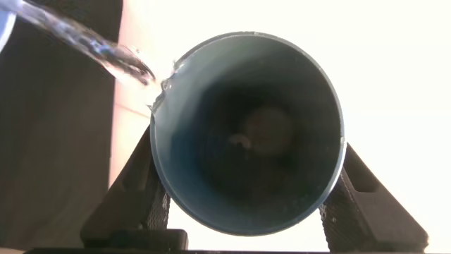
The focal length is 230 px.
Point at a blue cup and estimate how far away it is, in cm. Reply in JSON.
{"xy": [248, 131], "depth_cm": 14.3}
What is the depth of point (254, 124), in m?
0.14
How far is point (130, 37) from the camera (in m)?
0.34
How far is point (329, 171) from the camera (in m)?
0.08
